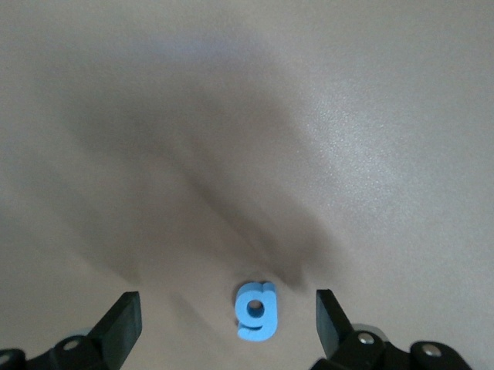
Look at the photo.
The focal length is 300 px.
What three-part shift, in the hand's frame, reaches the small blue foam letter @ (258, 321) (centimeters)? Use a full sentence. To land the fingertips on the small blue foam letter @ (258, 321), translate the gripper 1.6 centimetres right, 1.7 centimetres down and 0.1 centimetres forward.
